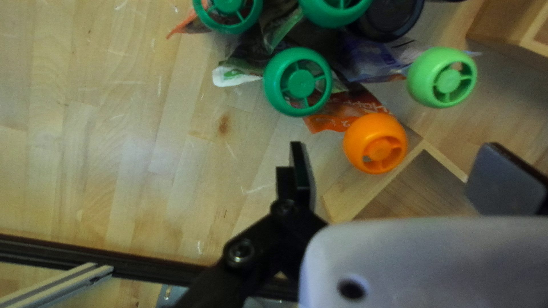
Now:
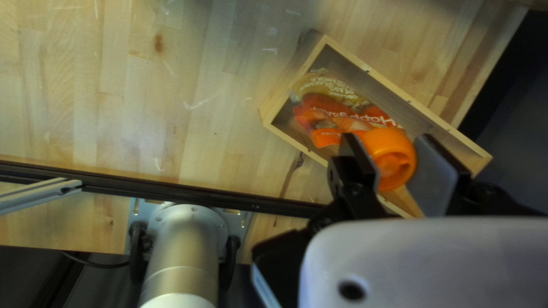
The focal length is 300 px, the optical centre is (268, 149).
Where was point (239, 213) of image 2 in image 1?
[280, 300]
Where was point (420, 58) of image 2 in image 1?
hidden
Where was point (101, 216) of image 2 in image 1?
[126, 298]
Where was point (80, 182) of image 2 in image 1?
[111, 269]
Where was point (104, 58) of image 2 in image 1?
[159, 137]
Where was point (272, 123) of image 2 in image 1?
hidden
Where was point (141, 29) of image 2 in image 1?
[207, 109]
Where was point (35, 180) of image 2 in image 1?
[62, 264]
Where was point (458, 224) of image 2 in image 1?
on the gripper
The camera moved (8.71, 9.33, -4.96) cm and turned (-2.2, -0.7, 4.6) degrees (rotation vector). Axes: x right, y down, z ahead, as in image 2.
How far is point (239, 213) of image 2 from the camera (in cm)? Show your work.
In image 1: (280, 300)
Lens distortion: small
With the camera's turn undone = (280, 300) rotated by (2.2, 0.7, -4.6) degrees = (295, 284)
Disparity in y = 284 − 213 = 71 px
Pixels from centre = 284 − 149 = 135 px
Depth = (focal length × move down − pixels from centre × move ahead) ÷ disparity = (300 × 9.33 − 135 × (-4.96)) ÷ 71 = (2799 − (-669.6)) ÷ 71 = 3468.6 ÷ 71 = 48.9 cm
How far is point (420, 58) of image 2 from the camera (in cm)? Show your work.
In image 1: hidden, so can't triangulate
Depth by eye ≈ 41.6 cm
